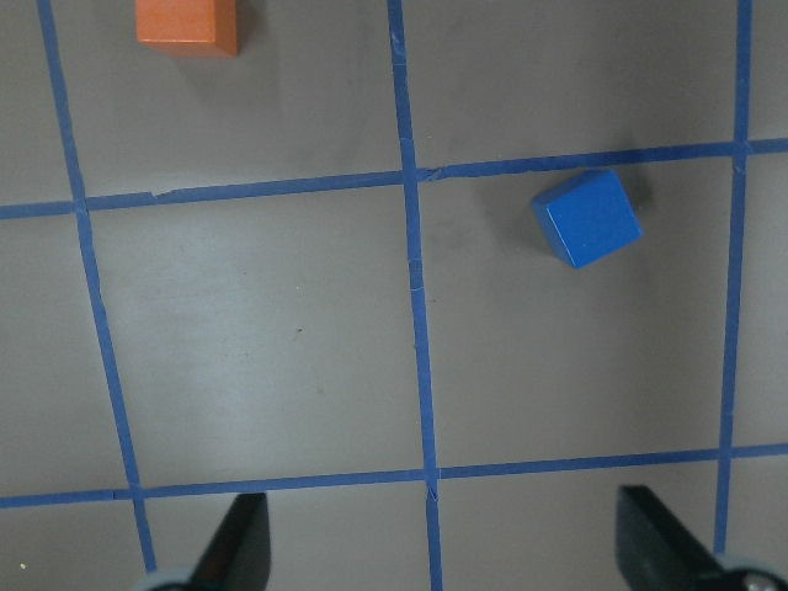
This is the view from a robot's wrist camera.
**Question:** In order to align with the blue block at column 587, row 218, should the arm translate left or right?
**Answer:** Right.

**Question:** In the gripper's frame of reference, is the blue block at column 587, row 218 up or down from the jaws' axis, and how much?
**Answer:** Up: 0.084 m.

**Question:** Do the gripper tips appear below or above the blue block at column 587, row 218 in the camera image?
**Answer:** Below.

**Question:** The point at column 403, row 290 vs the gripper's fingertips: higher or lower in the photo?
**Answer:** Higher.

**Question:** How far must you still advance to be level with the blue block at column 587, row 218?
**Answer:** 0.220 m.

